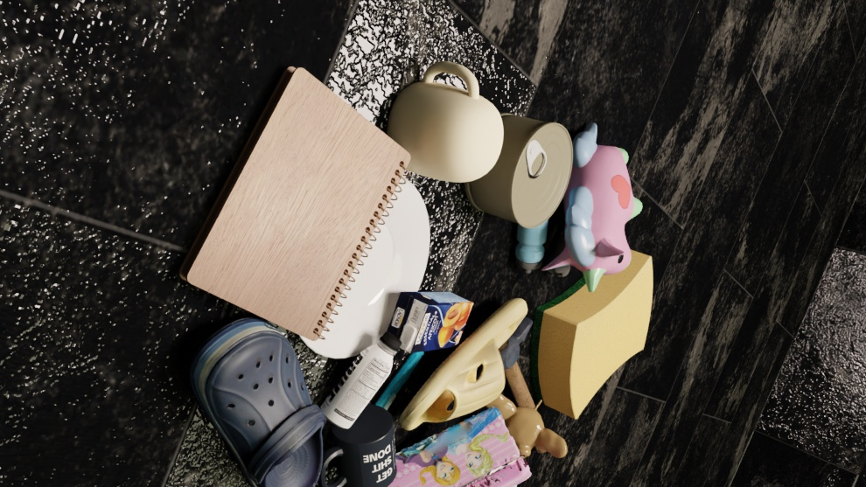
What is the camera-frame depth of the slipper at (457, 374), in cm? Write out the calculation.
Edges: (401, 428), (526, 303)
Actual size across the line of sight ≈ 23.0 cm
Size in the image = √((526 − 401)² + (428 − 303)²) = 177 px
Focal length ≈ 800 px
Depth = focal length × actual size ÷ size in the image = 800 × 23.0 ÷ 177 = 104.0 cm
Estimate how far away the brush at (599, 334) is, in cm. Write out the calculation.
Edges: (652, 260), (535, 386)
Actual size across the line of sight ≈ 28.1 cm
Size in the image = √((652 − 535)² + (386 − 260)²) = 172 px
Depth = focal length × actual size ÷ size in the image = 800 × 28.1 ÷ 172 = 130.7 cm
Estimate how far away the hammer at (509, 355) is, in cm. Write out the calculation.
Edges: (514, 329), (528, 455)
Actual size across the line of sight ≈ 19.7 cm
Size in the image = √((528 − 514)² + (455 − 329)²) = 127 px
Depth = focal length × actual size ÷ size in the image = 800 × 19.7 ÷ 127 = 124.1 cm
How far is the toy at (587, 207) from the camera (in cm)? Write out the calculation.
Edges: (621, 148), (588, 289)
Actual size across the line of sight ≈ 19.8 cm
Size in the image = √((621 − 588)² + (289 − 148)²) = 145 px
Depth = focal length × actual size ÷ size in the image = 800 × 19.8 ÷ 145 = 109.2 cm
